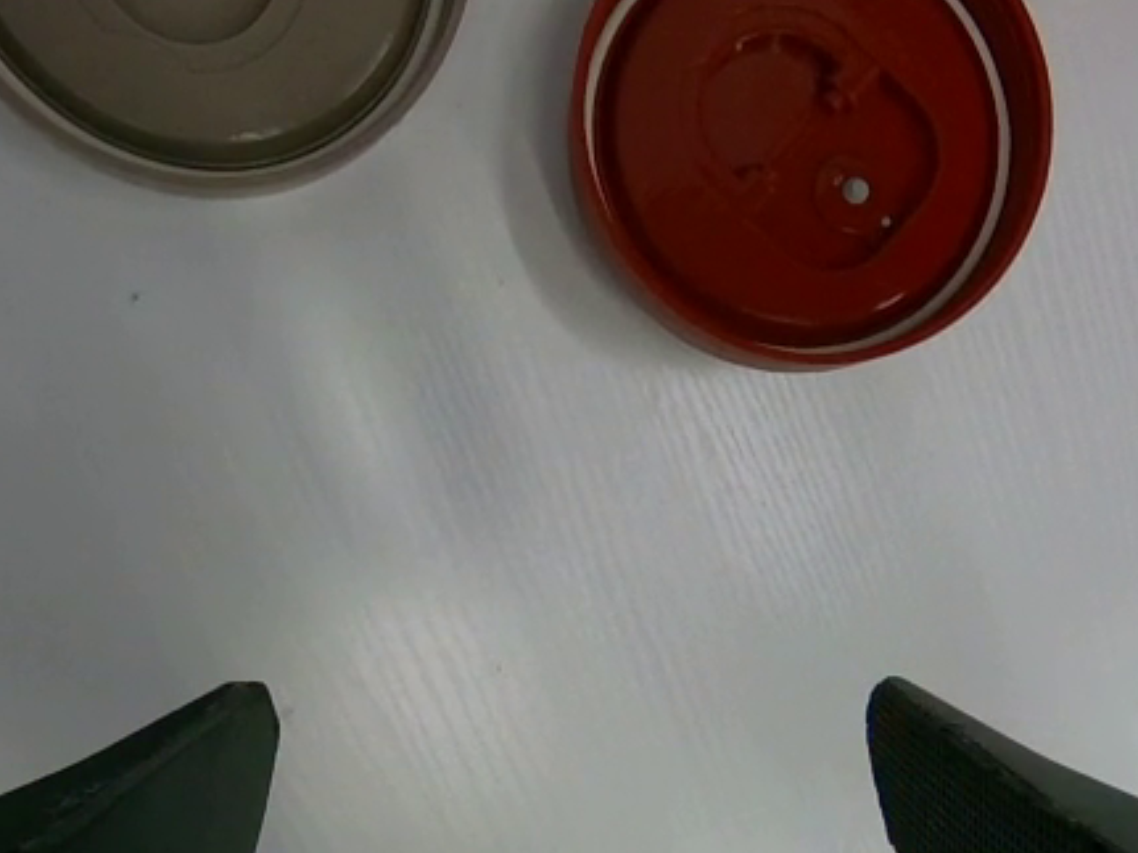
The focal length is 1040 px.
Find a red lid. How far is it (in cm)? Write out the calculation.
Pixel: (814, 117)
Edge pixels: (574, 153), (1049, 153)
Size in pixels = 1049 - 574 = 475 px
Physical size: about 11.5 cm
Depth = focal length * physical size / size in pixels = 1040 * 11.5 / 475 = 25.2 cm
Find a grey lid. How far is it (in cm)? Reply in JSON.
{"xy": [204, 59], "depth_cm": 22.2}
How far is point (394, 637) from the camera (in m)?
0.268
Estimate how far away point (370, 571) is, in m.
0.263
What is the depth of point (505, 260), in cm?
25.7
